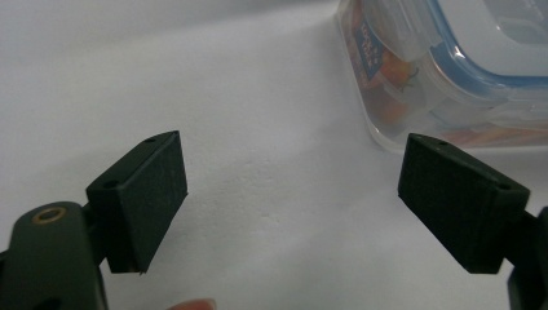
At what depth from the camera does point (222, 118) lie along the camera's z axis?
148mm

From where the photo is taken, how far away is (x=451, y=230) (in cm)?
8.1

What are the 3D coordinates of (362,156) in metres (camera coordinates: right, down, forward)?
(0.049, 0.001, 0.157)

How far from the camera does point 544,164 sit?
186 mm

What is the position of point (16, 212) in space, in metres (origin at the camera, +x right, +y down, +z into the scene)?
(-0.103, 0.023, 0.111)

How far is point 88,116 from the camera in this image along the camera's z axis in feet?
0.436

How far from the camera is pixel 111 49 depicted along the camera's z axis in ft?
0.494

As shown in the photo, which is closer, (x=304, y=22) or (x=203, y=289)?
(x=203, y=289)

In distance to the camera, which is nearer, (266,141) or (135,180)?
(135,180)

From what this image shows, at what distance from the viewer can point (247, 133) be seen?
147mm

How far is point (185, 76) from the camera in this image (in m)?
0.153

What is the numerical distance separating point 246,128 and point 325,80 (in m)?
0.061

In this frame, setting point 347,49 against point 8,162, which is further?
point 347,49

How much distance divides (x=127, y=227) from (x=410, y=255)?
0.130 meters

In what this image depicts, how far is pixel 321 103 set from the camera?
0.166 m

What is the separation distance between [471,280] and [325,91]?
0.127 metres

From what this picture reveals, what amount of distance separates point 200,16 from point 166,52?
0.036m

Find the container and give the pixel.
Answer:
[438, 71]
